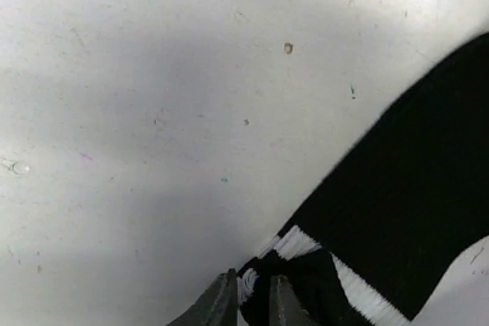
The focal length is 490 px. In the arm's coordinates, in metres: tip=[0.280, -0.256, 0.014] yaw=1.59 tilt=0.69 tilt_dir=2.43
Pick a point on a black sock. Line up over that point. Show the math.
Black sock: pixel (475, 161)
Spot straight below the gripper: (245, 278)
Offset right in the image ≈ 0.087 m
Offset up in the image ≈ 0.028 m
Image right, in the arm's axes = (cos(yaw), sin(yaw)) = (cos(1.59), sin(1.59)) = (-0.019, 1.000)
Image up, in the arm's axes = (-sin(yaw), cos(yaw)) = (-1.000, -0.019)
Move = offset right · image right + offset up · image up = 0.087 · (-0.019, 1.000) + 0.028 · (-1.000, -0.019) = (-0.030, 0.086) m
Goal = tip + move = (0.280, -0.256) + (-0.030, 0.086) = (0.250, -0.170) m
Distance to move = √((-0.030)² + 0.086²) = 0.091 m
Lined up to begin with (within 0.02 m)? 0.091 ≥ 0.02, so no
